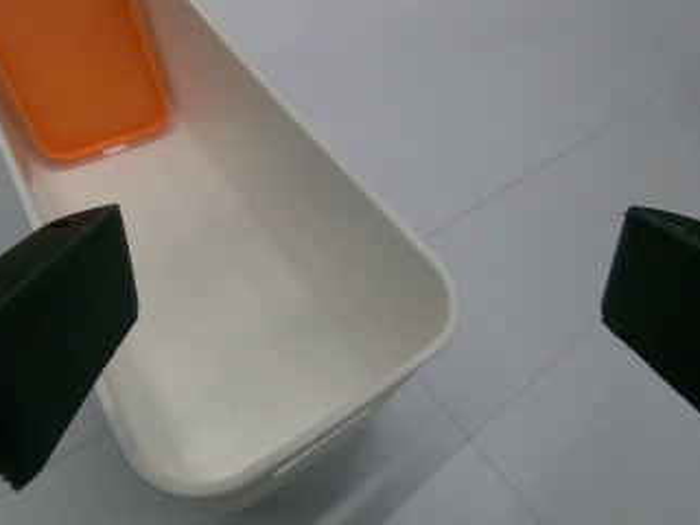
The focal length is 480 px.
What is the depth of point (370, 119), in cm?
32.2
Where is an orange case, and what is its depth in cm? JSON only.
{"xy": [66, 44], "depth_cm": 24.6}
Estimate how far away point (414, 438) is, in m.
0.21
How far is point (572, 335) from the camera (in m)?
0.25
